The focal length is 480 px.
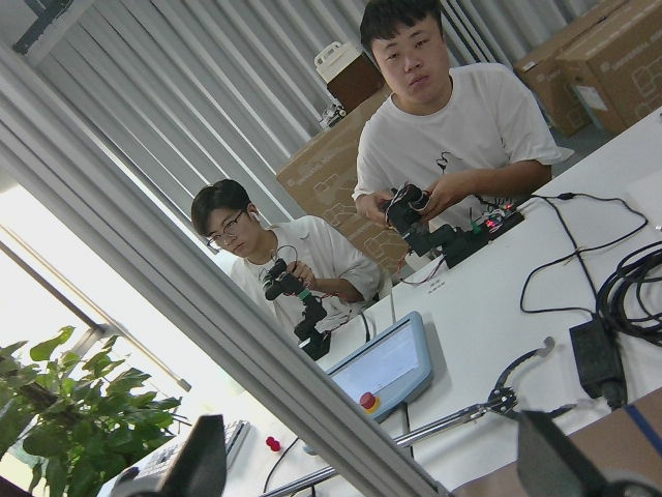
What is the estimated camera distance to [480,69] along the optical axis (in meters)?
1.295

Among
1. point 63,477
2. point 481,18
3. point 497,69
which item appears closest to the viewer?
point 497,69

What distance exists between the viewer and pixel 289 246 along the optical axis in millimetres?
1513

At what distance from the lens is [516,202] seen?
43.58 inches

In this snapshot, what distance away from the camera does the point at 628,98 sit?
2.305 meters

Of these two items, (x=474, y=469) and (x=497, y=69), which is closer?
(x=474, y=469)

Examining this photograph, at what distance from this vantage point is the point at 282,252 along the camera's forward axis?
1.513 m

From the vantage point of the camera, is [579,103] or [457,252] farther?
[579,103]

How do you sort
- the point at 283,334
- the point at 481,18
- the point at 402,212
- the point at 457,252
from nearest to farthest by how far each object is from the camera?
the point at 283,334
the point at 457,252
the point at 402,212
the point at 481,18

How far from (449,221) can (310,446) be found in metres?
1.035

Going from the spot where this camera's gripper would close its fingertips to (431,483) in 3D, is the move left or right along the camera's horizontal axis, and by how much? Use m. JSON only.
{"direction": "right", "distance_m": 0.095}

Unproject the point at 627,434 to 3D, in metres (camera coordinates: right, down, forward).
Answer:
(0.284, 0.180, 0.462)

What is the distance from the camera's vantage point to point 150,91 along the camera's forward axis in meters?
3.099

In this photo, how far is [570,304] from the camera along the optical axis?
29.62 inches

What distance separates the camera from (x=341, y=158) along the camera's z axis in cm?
278.5

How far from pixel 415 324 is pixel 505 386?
25.7 cm

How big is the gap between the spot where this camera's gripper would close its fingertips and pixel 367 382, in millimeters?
780

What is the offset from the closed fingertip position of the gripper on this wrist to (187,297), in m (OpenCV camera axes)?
(-0.140, -0.014, 0.264)

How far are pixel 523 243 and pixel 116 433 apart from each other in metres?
2.498

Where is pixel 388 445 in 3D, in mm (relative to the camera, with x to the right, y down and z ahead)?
(57, 203, 495)

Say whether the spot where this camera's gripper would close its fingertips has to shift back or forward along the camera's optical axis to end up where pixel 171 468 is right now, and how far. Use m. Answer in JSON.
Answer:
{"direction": "back", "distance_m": 0.046}

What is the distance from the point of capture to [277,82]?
3072mm

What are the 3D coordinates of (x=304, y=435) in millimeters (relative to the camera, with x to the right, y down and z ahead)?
(-29, 187, 483)

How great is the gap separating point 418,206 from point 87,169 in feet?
3.052

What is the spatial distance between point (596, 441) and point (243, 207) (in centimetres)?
116.0

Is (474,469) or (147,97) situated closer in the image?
(474,469)

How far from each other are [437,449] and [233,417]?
704mm
